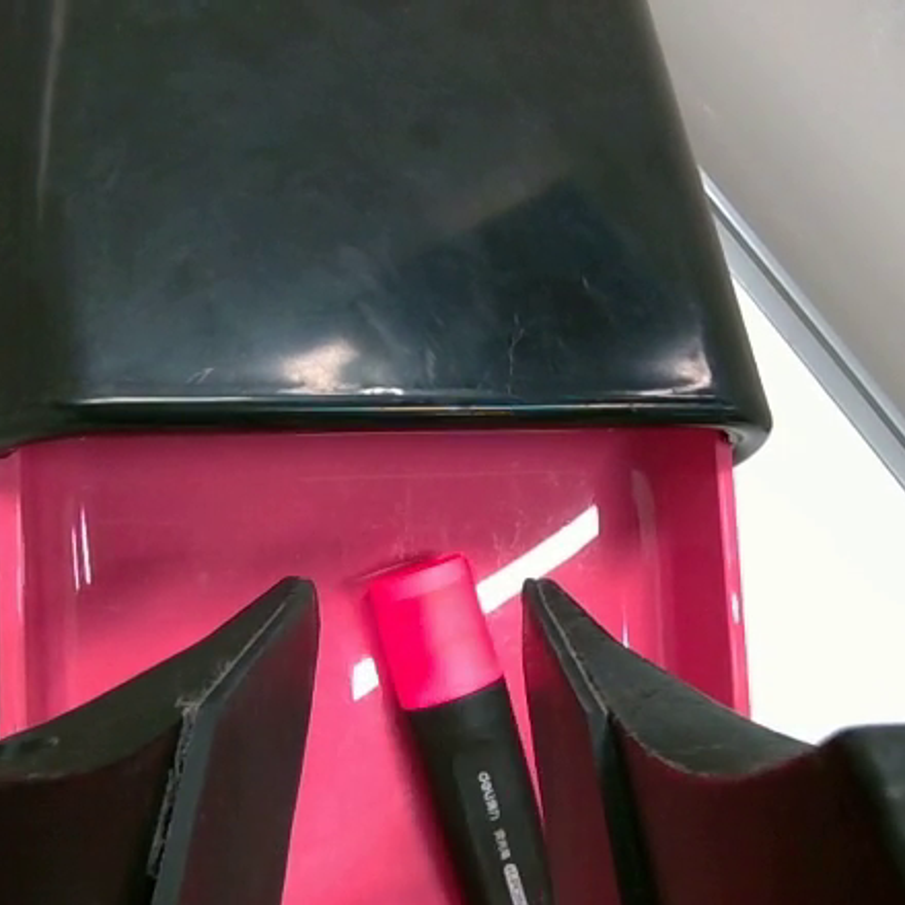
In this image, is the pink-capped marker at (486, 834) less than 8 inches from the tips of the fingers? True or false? True
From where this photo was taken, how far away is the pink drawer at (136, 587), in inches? 7.2 inches
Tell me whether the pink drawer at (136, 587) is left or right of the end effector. Left
